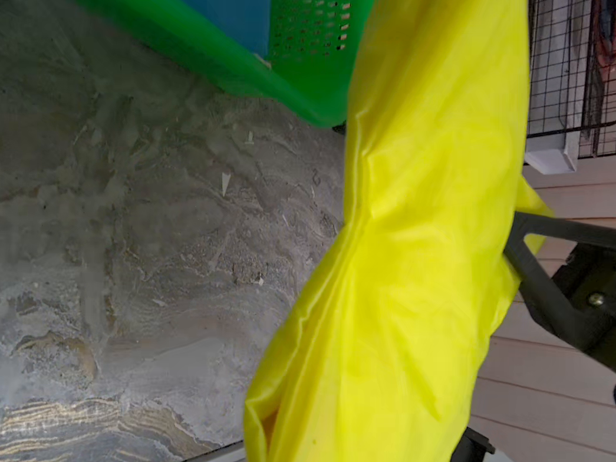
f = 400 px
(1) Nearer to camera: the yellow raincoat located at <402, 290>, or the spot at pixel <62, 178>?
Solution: The yellow raincoat located at <402, 290>.
